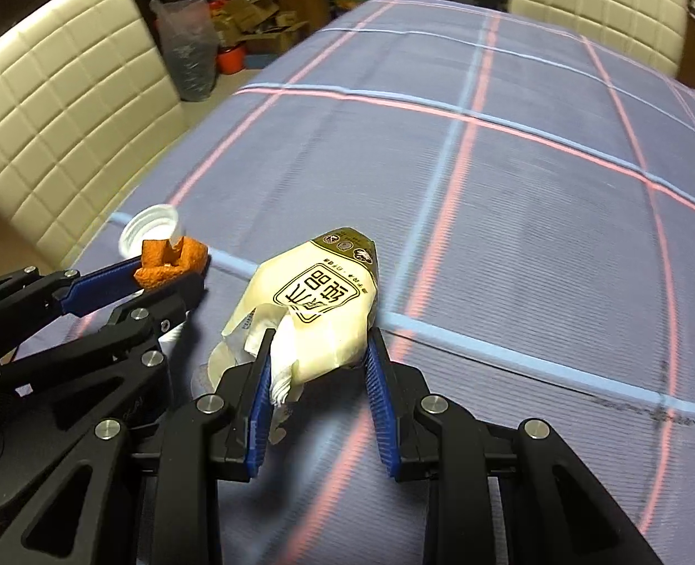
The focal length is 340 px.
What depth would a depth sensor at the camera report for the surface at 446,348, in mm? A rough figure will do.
~137 mm

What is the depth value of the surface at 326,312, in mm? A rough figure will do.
~107 mm

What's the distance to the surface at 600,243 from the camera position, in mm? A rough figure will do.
~154 mm

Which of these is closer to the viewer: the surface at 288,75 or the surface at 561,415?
the surface at 561,415

